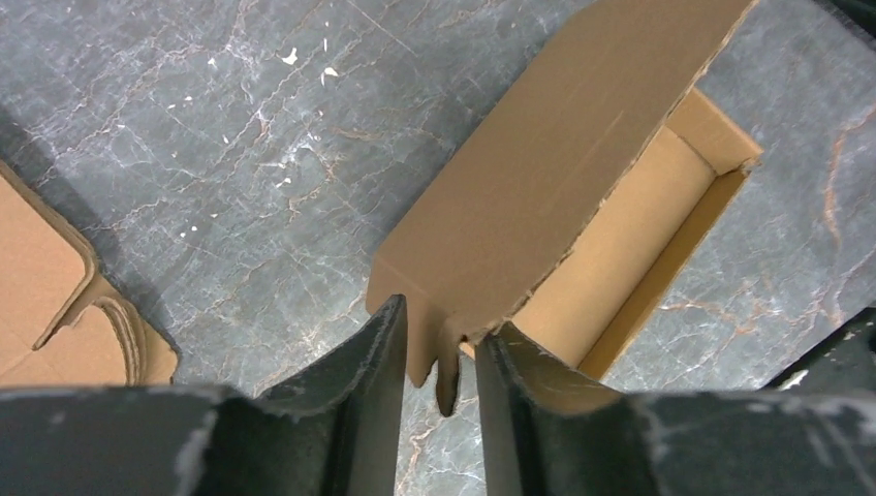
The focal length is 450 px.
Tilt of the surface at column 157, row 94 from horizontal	0°
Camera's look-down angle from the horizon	83°
